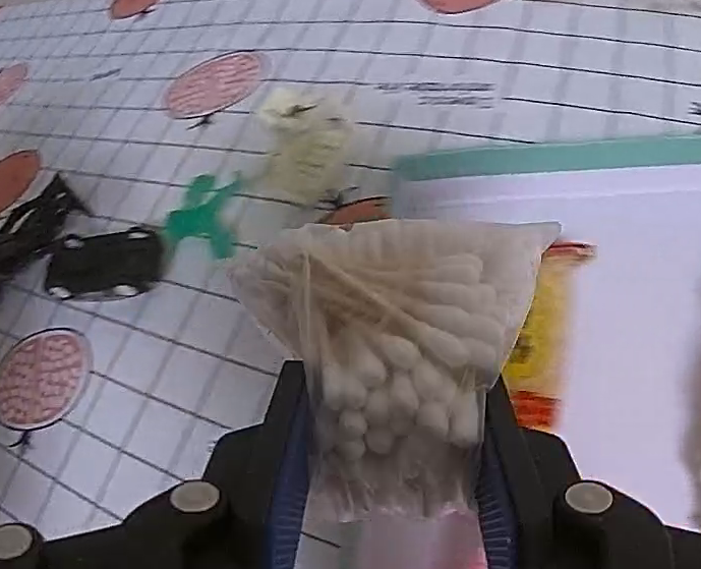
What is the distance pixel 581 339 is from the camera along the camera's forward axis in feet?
0.762

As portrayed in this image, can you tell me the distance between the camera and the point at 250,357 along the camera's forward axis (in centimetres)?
27.4

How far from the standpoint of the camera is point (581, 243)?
0.231 m

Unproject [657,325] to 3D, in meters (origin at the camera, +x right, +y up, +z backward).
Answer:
(0.120, -0.018, -0.225)

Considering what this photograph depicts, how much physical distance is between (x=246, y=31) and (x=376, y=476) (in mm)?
371

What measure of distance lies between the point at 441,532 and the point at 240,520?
0.150m

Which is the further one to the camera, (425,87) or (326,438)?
(425,87)

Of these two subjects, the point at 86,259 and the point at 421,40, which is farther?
the point at 421,40

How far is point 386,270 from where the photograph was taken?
126 millimetres

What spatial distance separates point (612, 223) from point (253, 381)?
0.554ft

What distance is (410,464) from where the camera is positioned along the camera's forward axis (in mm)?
110

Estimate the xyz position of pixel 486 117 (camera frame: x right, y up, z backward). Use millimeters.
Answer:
(70, 85, -307)

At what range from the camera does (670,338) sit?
220mm

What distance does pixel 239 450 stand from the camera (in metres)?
0.095

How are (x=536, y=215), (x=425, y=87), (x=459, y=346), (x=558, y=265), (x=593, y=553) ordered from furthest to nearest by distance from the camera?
(x=425, y=87) > (x=536, y=215) > (x=558, y=265) > (x=459, y=346) > (x=593, y=553)

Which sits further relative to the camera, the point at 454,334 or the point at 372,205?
the point at 372,205

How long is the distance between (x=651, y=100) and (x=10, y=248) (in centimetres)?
36.3

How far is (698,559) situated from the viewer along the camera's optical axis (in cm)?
6.9

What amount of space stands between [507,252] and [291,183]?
0.202m

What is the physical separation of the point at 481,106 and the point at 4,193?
328mm

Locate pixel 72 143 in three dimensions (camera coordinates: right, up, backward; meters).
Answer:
(-0.195, 0.094, -0.398)

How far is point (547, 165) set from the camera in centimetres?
25.6

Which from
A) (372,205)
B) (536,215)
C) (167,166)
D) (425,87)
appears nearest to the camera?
(536,215)
